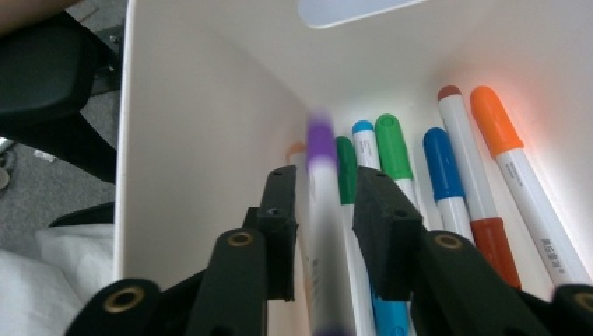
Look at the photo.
Input: Please give distance of the green marker seen at (395, 150) from the orange marker seen at (511, 161). Give it in metres.
Output: about 0.066 m
Input: how far behind the surface at (150, 199), depth-wise, is the blue marker seen at (439, 168) in metres?
Output: about 0.105 m
Input: Check whether the surface at (76, 277) lies at a greater depth than the green marker seen at (395, 150). True or false?
Output: true
